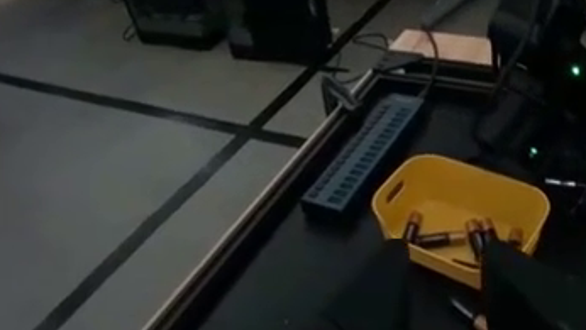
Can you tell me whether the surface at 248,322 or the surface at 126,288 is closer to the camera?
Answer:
surface at 248,322
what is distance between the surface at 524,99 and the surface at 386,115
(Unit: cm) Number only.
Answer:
23.6
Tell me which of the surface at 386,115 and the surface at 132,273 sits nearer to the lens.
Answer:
surface at 386,115
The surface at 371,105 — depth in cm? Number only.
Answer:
75.9
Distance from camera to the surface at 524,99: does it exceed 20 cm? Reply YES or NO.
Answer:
YES
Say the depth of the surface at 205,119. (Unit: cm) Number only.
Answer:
252.8
